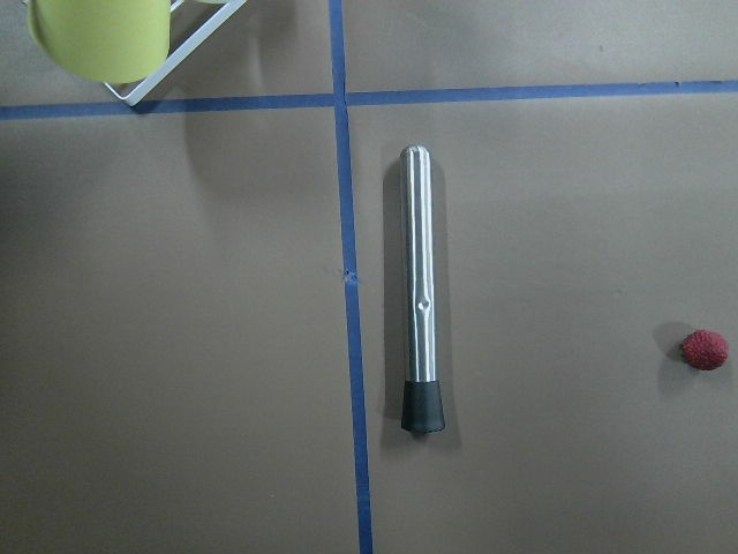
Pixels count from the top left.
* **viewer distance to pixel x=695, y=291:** 16 inches.
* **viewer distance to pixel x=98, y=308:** 15 inches.
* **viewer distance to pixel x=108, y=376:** 15 inches.
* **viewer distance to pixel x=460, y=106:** 16 inches.
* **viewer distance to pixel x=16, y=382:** 15 inches.
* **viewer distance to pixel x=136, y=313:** 15 inches.
